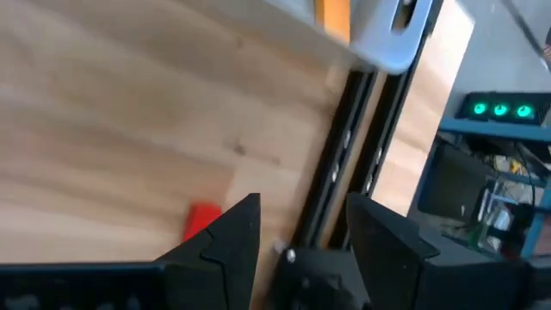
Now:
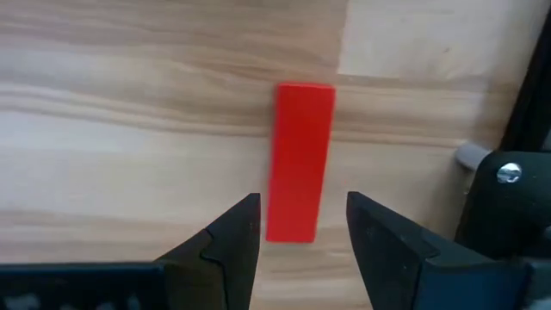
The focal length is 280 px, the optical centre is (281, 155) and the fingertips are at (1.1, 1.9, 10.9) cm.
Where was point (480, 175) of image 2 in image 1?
[281, 257]
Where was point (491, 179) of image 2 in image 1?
[284, 260]
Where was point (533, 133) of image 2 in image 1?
[303, 236]
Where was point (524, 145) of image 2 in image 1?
[299, 242]
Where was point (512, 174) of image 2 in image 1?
[293, 257]
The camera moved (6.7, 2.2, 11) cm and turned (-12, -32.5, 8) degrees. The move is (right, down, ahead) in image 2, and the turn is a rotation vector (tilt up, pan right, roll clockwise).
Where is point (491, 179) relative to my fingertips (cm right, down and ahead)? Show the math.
In image 1: (284, 260)
Lens distortion: small
Corrected for the turn = (284, 260) rotated by (12, 32.5, -8) degrees = (472, 196)
Parallax in x = 472 - 491 = -19 px
Pixels from centre = 472 - 281 = 191 px
Depth = (focal length · move right - pixels from centre · move ahead) / parallax = (280 · 6.7 - 191 · 11) / (-19) = (1876 - 2101) / (-19) = -225 / (-19) = 11.8 cm
Right of the camera = (x - centre x) · depth / focal length = (491 - 281) · 11.8 / 280 = 8.8 cm
Down from the camera = (y - centre y) · depth / focal length = (179 - 155) · 11.8 / 280 = 1.0 cm
Offset = (right, down, depth) - fingertips = (8.8, 1.0, 11.8) - (1.1, 1.9, 10.9) = (7.7, -0.9, 0.9) cm
Between the fingers? no
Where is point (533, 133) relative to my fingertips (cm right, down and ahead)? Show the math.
In image 1: (303, 236)
Lens distortion: small
Corrected for the turn = (303, 236) rotated by (12, 32.5, -8) degrees = (497, 169)
Parallax in x = 497 - 533 = -36 px
Pixels from centre = 497 - 281 = 216 px
Depth = (focal length · move right - pixels from centre · move ahead) / parallax = (280 · 6.7 - 216 · 11) / (-36) = (1876 - 2376) / (-36) = -500 / (-36) = 13.9 cm
Right of the camera ≈ 12.7 cm
Down from the camera ≈ -1.2 cm
Offset = (right, down, depth) - fingertips = (12.7, -1.2, 13.9) - (1.1, 1.9, 10.9) = (11.6, -3.1, 3.0) cm
Between the fingers? no
